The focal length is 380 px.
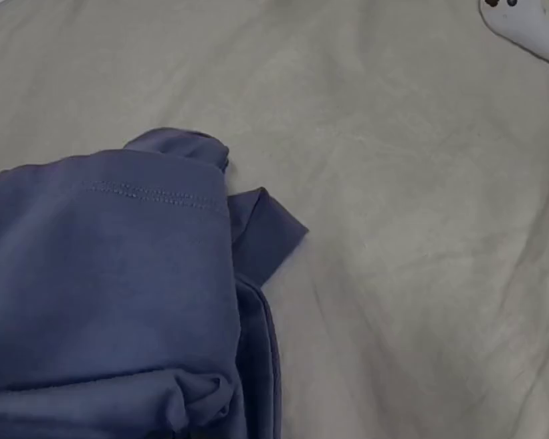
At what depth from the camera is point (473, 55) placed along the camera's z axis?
9.60 inches

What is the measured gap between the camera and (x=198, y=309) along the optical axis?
0.119m

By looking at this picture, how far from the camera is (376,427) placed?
0.114 metres

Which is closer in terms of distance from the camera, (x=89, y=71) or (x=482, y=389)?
(x=482, y=389)

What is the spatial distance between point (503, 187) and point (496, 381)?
94mm

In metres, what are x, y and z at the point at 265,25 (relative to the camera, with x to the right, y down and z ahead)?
(-0.001, -0.151, 0.276)

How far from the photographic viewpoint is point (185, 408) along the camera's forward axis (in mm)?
101

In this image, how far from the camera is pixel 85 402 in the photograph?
100 millimetres

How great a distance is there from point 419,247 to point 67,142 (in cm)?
21.2

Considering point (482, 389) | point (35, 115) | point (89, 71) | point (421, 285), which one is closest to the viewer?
point (482, 389)

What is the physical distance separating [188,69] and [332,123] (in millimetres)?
113

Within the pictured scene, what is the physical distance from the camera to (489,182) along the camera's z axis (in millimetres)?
173

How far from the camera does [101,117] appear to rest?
229mm

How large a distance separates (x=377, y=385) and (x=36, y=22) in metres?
0.574

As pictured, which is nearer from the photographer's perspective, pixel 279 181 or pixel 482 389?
pixel 482 389

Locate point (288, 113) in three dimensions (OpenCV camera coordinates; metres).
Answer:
(0.009, -0.059, 0.210)

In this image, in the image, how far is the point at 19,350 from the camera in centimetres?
10.8

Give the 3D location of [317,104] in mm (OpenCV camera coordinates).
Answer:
(26, -66, 214)

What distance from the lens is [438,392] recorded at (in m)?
0.119

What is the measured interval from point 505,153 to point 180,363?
0.625 feet

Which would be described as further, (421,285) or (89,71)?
(89,71)

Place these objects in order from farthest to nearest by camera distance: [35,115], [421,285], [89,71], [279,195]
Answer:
1. [89,71]
2. [35,115]
3. [279,195]
4. [421,285]

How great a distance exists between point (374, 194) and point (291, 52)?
13.2 centimetres
